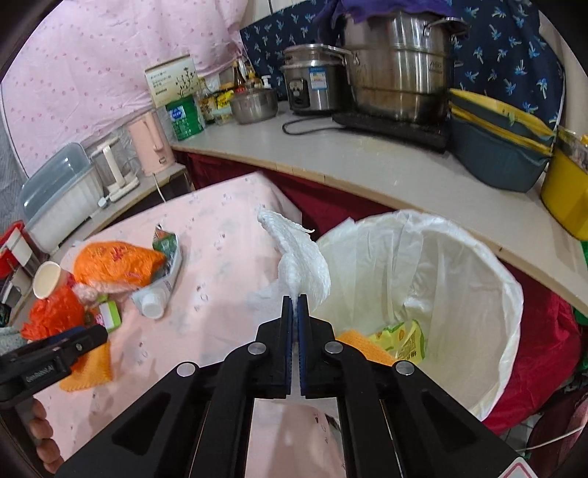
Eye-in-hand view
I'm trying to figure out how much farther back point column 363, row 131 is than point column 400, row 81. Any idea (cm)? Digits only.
15.7
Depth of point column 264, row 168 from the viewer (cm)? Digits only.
49.1
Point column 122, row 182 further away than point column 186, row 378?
yes
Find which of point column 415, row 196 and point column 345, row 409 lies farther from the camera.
point column 415, row 196
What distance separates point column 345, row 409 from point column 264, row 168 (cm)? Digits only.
49.9
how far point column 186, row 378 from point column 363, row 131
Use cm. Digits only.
57.8
